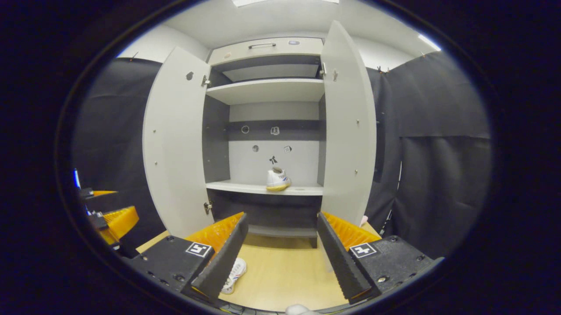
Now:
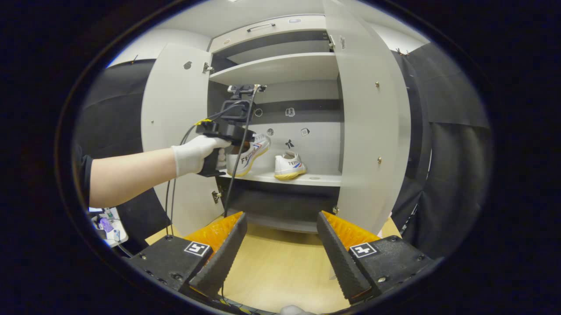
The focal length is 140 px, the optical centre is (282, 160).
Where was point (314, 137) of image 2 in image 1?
[295, 154]
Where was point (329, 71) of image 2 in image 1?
[314, 94]
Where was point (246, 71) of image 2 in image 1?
[240, 89]
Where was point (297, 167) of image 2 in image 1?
[285, 180]
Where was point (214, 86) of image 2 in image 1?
[209, 101]
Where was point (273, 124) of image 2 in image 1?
[258, 141]
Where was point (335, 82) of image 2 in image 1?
[317, 104]
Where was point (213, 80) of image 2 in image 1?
[209, 94]
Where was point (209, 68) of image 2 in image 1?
[207, 82]
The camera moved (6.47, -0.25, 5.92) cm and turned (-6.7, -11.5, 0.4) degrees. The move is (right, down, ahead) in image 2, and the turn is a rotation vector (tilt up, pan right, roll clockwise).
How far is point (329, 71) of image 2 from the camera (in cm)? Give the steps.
In image 1: (314, 94)
Lens distortion: too large to triangulate
Depth by eye ≈ 42.6 cm
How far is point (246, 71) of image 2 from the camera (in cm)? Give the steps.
In image 1: (240, 89)
Lens distortion: too large to triangulate
Depth by eye ≈ 42.1 cm
